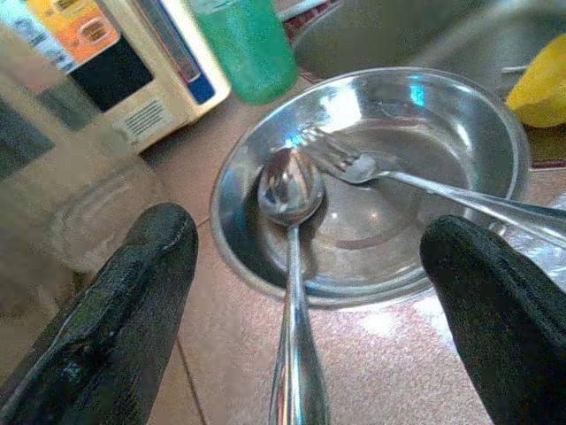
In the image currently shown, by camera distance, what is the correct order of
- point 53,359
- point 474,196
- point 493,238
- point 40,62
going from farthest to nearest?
point 40,62 > point 474,196 > point 493,238 > point 53,359

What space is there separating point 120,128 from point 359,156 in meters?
0.178

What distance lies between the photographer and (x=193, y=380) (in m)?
0.184

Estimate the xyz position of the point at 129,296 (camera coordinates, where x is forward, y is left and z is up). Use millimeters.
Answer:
(64, 28, -15)

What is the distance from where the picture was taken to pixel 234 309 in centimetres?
19.9

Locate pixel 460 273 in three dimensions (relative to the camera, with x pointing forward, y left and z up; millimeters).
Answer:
(83, -41, -14)

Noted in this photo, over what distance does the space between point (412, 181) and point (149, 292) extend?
160 mm

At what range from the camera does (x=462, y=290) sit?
8.2 centimetres

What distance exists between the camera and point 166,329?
0.077 metres

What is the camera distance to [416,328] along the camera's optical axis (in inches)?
6.08

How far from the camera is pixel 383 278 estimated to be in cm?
17.3

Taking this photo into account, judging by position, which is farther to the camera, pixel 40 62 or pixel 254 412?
pixel 40 62

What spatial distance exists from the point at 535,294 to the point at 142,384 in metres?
0.075

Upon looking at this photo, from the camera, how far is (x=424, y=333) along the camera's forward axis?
152mm

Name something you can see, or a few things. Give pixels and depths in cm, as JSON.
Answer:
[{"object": "spoon", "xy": [290, 266], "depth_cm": 16.6}]

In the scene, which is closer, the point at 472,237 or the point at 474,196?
the point at 472,237

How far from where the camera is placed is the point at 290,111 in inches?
9.32

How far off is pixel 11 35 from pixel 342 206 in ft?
0.719
